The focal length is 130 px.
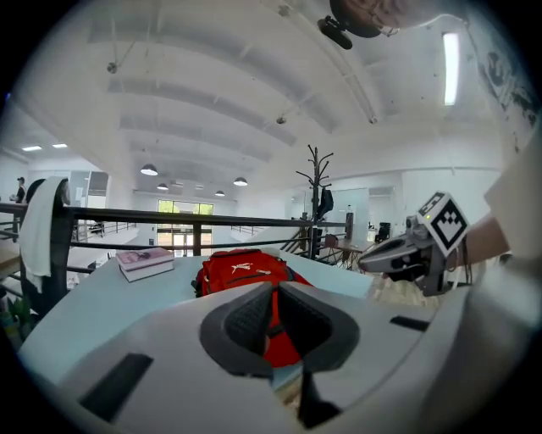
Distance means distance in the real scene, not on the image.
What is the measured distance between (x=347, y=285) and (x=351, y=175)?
3.191 meters

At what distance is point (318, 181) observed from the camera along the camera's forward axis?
1.161m

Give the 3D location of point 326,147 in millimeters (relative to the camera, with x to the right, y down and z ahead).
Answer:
(1544, -2029, 3304)

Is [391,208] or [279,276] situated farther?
[391,208]

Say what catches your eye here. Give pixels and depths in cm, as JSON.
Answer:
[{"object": "backpack", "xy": [241, 268], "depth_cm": 39.5}]

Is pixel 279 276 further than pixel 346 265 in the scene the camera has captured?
No

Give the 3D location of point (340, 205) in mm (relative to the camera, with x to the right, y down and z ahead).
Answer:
(2642, -477, 4734)

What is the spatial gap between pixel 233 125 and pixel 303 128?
2091 mm

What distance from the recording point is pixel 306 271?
0.662 meters

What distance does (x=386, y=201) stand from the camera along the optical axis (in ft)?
13.611

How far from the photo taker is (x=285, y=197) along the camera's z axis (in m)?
4.719

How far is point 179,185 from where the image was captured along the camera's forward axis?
5423 mm

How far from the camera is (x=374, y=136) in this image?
2277 mm

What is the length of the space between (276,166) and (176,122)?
3.795 meters

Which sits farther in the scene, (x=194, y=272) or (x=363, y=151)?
(x=363, y=151)

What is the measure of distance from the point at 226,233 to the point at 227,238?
0.324 metres

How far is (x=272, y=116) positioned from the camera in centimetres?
294.5

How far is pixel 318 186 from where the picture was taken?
1166mm
